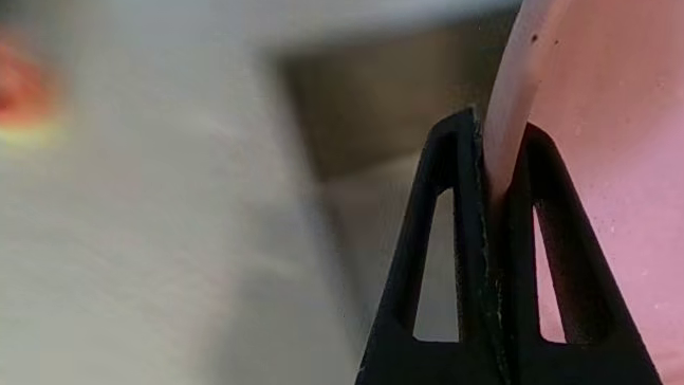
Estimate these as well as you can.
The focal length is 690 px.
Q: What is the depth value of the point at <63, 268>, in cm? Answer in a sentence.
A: That's 40.0 centimetres.
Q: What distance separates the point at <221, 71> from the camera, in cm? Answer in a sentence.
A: The point at <221, 71> sits about 46.7 centimetres away.
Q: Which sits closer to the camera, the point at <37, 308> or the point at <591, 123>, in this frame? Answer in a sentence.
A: The point at <591, 123> is the nearer one.
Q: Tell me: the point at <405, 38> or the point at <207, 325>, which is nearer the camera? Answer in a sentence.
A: The point at <207, 325> is closer.
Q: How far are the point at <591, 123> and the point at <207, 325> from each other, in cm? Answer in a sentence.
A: It comes to 28.6 centimetres.
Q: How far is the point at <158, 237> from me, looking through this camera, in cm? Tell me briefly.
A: 40.8 centimetres or so.
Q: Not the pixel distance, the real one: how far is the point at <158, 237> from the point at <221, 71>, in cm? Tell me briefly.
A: Somewhere around 12.4 centimetres.
